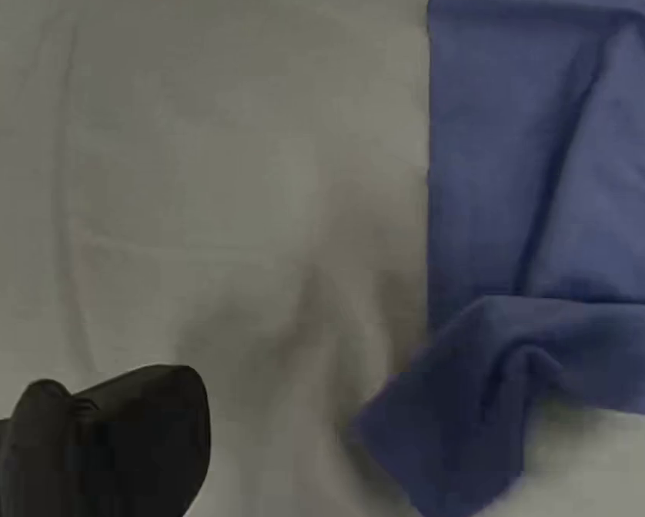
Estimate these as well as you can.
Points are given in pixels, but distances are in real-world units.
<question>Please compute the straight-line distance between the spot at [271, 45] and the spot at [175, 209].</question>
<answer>11.0 centimeters.</answer>
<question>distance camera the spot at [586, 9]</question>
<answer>21.8 centimeters.</answer>
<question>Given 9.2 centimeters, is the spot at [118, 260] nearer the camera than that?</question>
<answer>No.</answer>
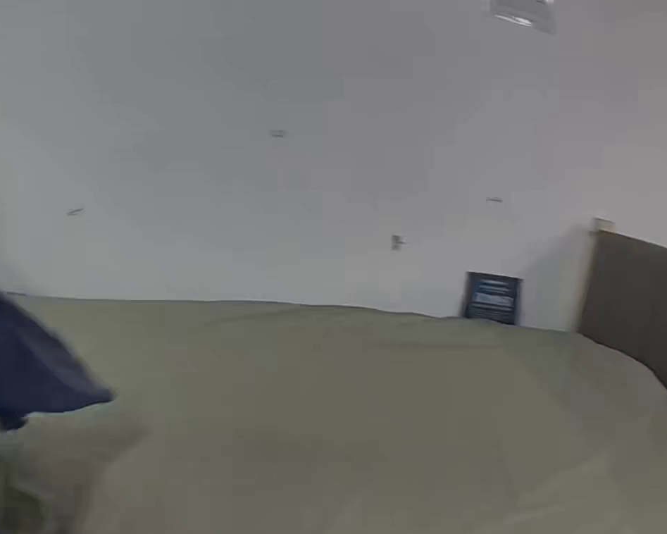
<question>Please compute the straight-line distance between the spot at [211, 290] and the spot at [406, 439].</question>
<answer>81.9 centimeters.</answer>
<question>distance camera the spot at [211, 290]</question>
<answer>114.2 centimeters.</answer>
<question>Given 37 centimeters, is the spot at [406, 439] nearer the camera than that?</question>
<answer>No.</answer>
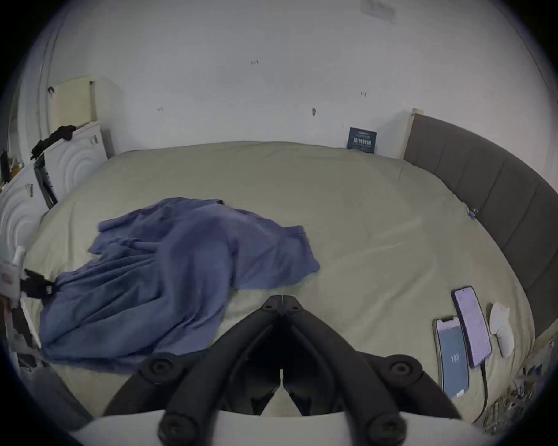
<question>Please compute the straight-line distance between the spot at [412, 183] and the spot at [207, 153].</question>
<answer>86.2 centimeters.</answer>
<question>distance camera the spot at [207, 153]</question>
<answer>71.2 centimeters.</answer>
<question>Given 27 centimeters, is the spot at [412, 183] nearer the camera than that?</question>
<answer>No.</answer>
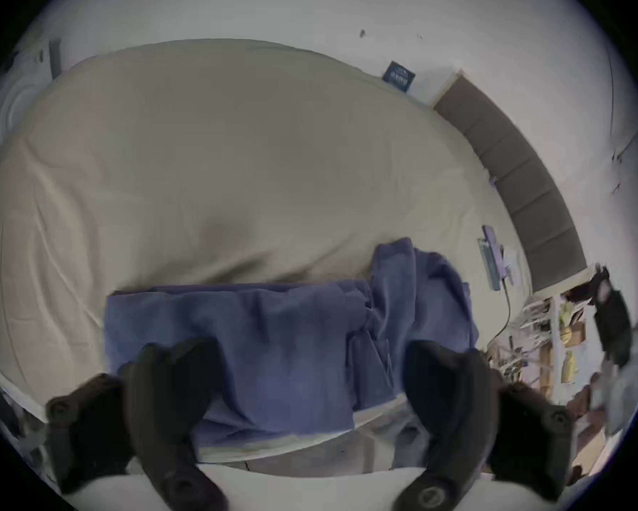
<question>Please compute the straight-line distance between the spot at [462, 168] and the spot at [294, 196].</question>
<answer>72.2 centimeters.</answer>
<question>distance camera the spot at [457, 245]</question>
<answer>39.2 centimeters.</answer>
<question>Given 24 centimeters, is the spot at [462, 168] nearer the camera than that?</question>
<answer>No.</answer>
